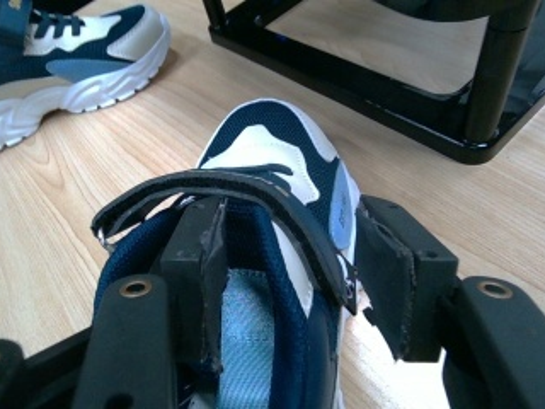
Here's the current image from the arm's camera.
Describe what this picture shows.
A black two-jaw gripper is positioned around the side of a navy and white shoe with a dark strap, with a similar shoe and a black frame nearby on a light wood-look surface.
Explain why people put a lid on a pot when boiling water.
A lid traps heat and steam, so the water boils faster.
Tell me the distance between the camera and the spot at (375, 84). Reply in plain English.
The spot at (375, 84) appears at a camera distance of 0.247 m.
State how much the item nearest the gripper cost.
Can't tell from the photo.
Determine whether pixel (496, 218) is positioned farther from the camera than pixel (135, 333).
Yes
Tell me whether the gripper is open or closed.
Open, with its jaws apart.
